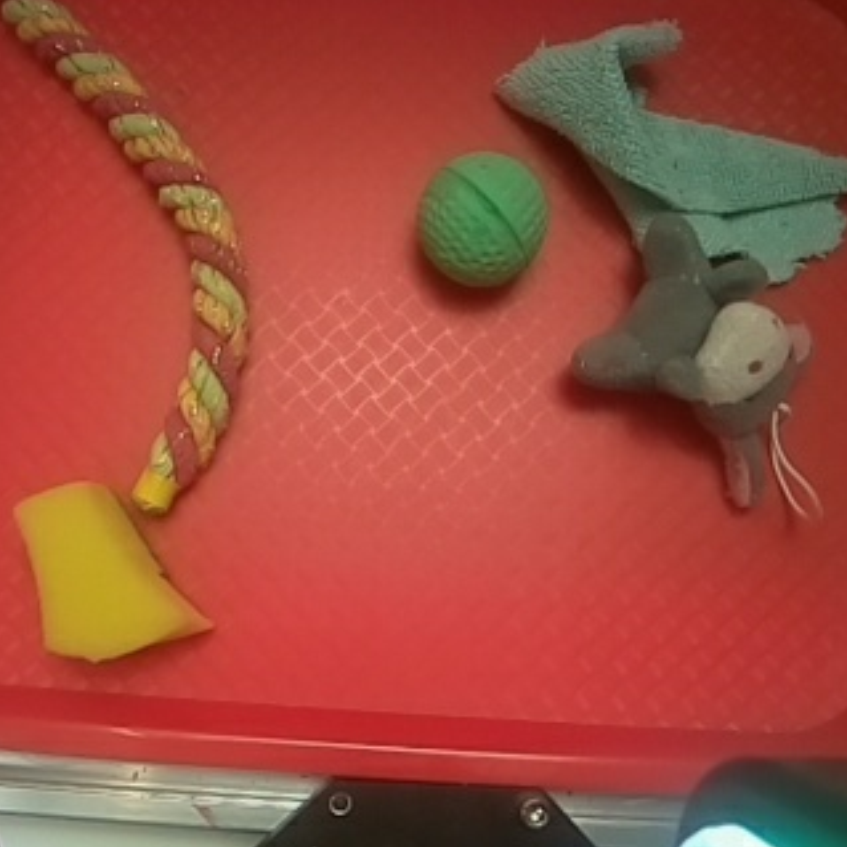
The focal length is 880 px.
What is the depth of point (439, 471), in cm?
28.7
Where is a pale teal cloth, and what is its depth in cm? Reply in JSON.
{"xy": [681, 139], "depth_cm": 28.0}
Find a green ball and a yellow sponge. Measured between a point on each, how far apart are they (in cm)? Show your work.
Green ball: pixel (481, 221), depth ≈ 26.2 cm
Yellow sponge: pixel (104, 574), depth ≈ 25.8 cm
Gap across the image ≈ 15.4 cm
Depth gap = 26.2 − 25.8 = 0.4 cm
Distance = √(gap across the image² + depth gap²) = √(15.4² + 0.4²) = 15.4 cm
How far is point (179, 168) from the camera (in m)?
0.280
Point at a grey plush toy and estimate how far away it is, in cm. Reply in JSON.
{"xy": [694, 346], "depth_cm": 25.8}
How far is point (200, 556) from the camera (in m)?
0.285
